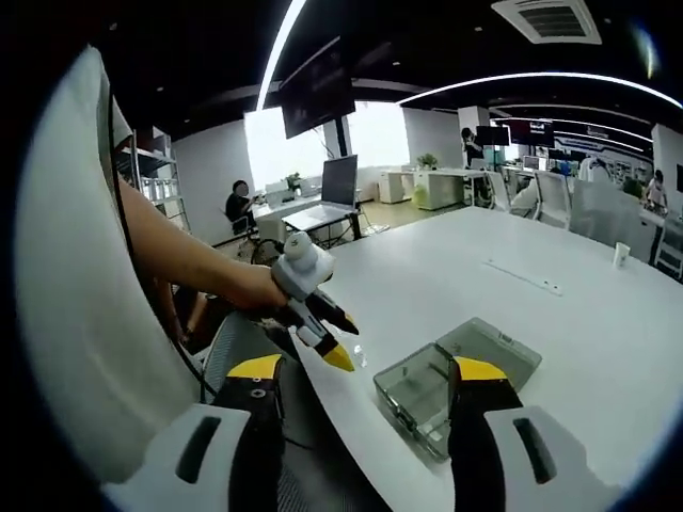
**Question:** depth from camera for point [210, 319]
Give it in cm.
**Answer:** Roughly 86.2 centimeters.

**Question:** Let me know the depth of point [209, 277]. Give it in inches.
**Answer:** Depth: 10.3 inches.

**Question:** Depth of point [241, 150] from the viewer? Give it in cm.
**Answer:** The depth is 339.7 centimeters.

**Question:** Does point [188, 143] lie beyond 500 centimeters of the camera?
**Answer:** No.

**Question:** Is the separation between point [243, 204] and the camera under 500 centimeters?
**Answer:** Yes.

